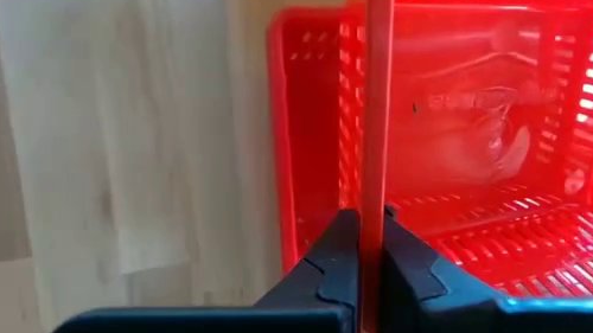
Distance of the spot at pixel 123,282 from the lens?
Its depth is about 24.3 centimetres.
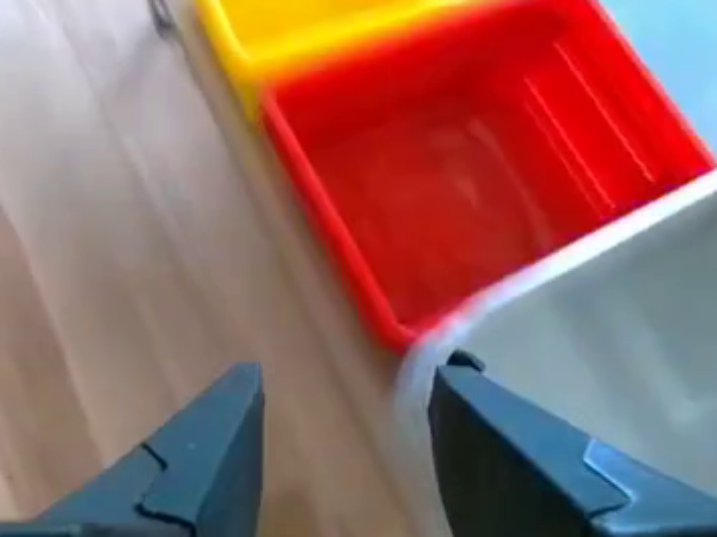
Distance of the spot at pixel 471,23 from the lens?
Its depth is about 33.8 centimetres.
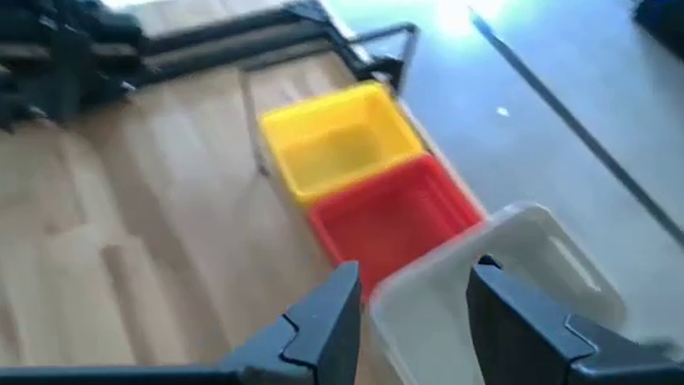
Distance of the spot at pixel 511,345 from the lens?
Its depth is about 7.5 centimetres.
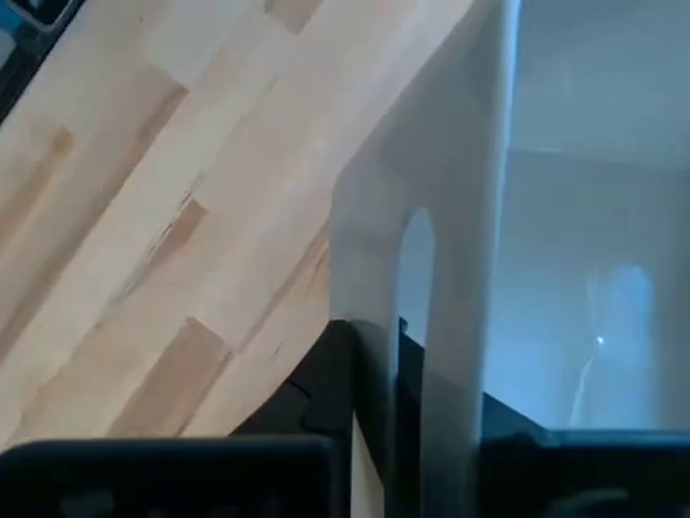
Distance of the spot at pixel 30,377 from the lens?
Its depth is about 30.7 centimetres.
